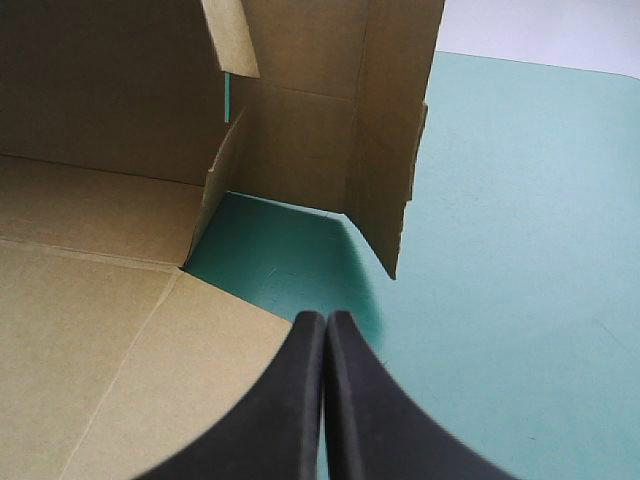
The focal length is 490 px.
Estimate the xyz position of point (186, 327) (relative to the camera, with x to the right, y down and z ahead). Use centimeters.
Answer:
(-8.3, 7.0, 31.2)

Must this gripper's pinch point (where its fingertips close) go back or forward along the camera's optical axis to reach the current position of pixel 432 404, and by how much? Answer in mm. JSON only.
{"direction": "forward", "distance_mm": 165}

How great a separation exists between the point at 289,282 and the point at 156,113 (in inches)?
6.56

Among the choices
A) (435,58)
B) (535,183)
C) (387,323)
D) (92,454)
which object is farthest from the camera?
(435,58)

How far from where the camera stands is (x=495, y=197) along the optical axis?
0.450m

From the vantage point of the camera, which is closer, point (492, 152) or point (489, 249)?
point (489, 249)

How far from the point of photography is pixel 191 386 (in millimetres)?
282

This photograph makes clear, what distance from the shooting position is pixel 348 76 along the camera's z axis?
1.085 ft

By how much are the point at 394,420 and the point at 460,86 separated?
0.612 m

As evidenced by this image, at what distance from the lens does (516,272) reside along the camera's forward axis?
1.236ft

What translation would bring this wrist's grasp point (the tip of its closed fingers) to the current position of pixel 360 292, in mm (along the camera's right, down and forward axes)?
(28, 22, 226)

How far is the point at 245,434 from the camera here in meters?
0.070

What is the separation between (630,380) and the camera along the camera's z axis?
0.311 meters

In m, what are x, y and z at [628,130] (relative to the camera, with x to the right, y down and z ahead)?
(0.355, -0.099, 0.571)

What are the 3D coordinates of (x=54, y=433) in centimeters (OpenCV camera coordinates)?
(-13.6, 11.2, 25.7)

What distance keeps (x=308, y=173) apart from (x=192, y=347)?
158 mm

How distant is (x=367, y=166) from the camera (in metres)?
0.342

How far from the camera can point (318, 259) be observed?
14.64 inches

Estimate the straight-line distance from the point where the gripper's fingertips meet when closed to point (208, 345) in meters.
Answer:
0.199

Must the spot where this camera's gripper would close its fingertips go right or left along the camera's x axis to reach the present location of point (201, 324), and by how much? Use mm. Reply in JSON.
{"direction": "left", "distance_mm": 76}

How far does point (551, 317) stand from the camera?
0.345m

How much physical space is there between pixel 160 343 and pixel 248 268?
0.083 meters

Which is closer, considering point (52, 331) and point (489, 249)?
point (52, 331)

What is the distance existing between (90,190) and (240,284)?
0.163 m

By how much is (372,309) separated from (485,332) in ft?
0.249

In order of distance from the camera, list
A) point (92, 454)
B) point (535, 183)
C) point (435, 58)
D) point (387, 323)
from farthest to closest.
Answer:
1. point (435, 58)
2. point (535, 183)
3. point (387, 323)
4. point (92, 454)

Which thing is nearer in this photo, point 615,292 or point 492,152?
point 615,292
